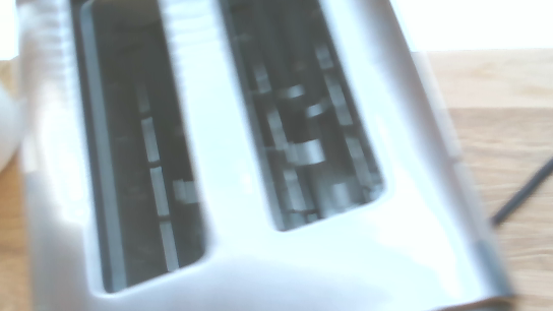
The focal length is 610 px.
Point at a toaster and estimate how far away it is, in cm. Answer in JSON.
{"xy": [246, 192], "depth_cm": 19.1}
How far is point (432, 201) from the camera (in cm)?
18.0
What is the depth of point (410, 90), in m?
0.20
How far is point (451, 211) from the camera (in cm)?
17.8
